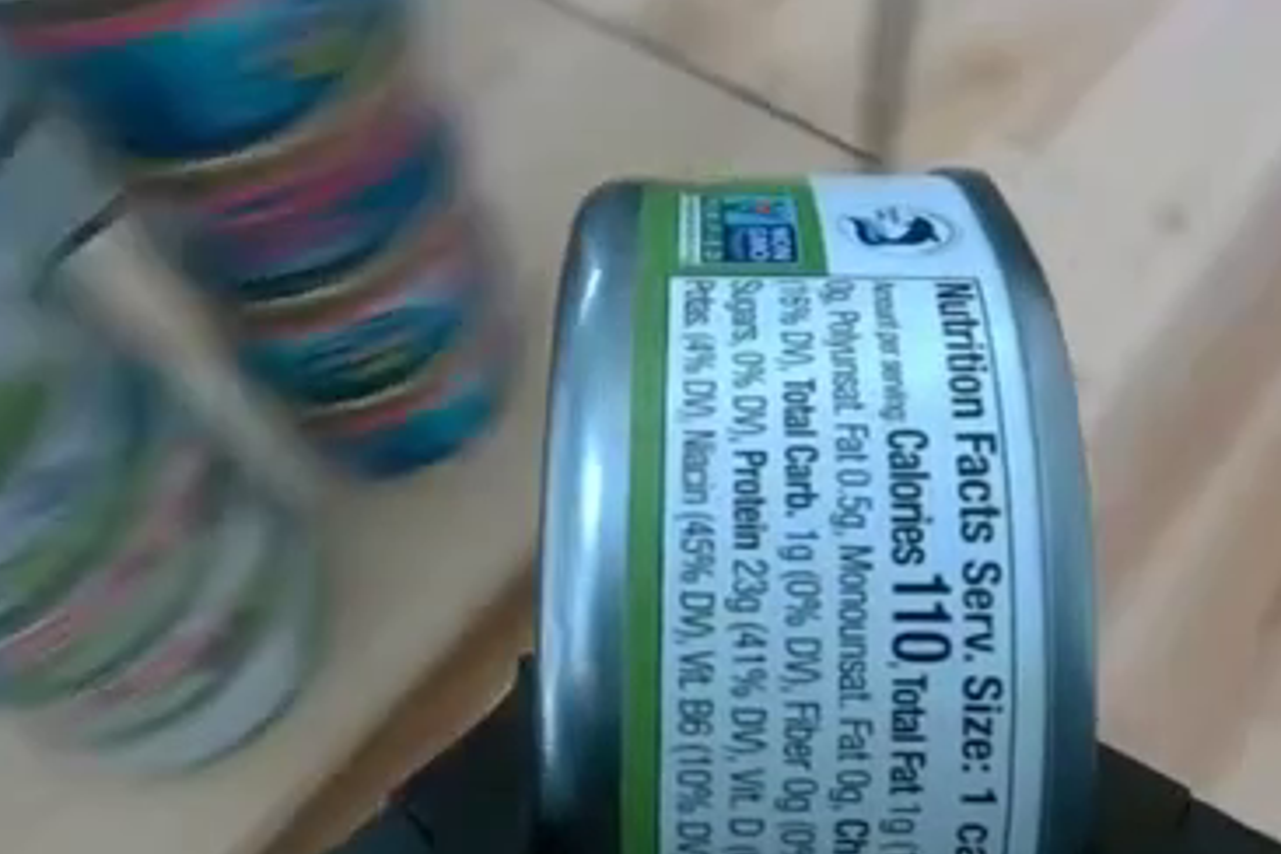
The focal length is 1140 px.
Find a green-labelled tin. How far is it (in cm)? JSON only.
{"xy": [806, 649], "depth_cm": 7.1}
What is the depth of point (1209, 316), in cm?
36.4
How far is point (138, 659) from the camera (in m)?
0.245
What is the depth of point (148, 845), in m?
0.282
